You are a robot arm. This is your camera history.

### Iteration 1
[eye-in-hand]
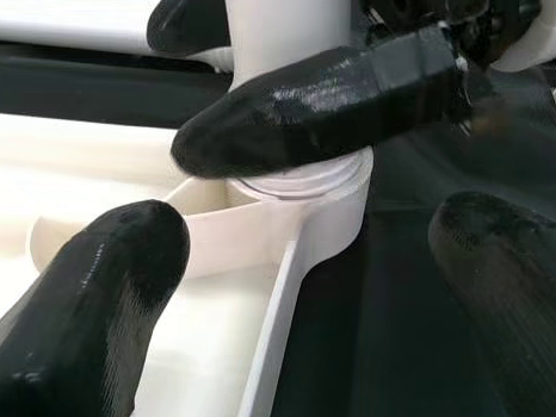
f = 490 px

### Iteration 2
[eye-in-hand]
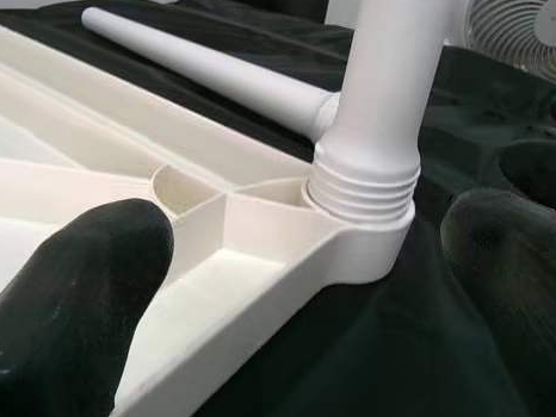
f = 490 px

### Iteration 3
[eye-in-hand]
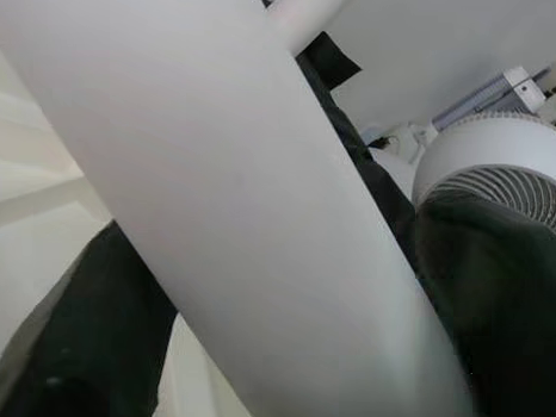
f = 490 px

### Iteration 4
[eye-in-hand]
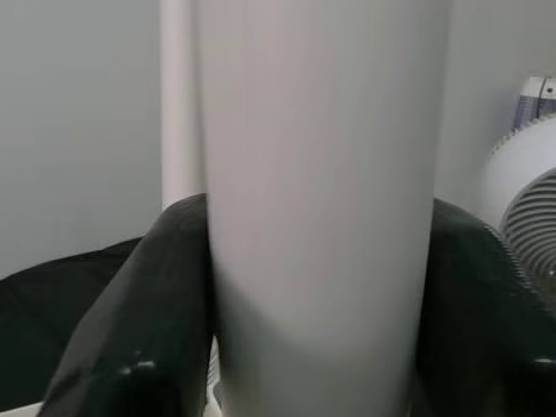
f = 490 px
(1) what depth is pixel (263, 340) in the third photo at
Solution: roughly 67 mm
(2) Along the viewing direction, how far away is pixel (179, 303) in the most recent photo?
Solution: roughly 61 mm
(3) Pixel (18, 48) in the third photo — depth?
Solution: roughly 60 mm
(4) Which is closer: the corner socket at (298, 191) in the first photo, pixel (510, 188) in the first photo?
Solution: the corner socket at (298, 191) in the first photo
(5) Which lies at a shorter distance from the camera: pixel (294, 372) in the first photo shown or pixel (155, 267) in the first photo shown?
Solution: pixel (155, 267) in the first photo shown
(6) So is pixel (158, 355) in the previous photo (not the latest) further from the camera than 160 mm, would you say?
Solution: no
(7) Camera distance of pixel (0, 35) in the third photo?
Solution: roughly 60 mm
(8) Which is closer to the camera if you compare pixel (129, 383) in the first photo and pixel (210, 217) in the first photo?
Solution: pixel (129, 383) in the first photo
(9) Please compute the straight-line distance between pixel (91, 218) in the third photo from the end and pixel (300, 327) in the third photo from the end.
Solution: roughly 150 mm
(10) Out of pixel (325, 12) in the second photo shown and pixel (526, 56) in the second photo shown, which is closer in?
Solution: pixel (526, 56) in the second photo shown
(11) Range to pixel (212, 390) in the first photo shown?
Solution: roughly 152 mm
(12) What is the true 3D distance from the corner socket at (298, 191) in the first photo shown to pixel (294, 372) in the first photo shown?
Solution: roughly 59 mm
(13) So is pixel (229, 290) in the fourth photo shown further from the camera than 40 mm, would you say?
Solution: yes
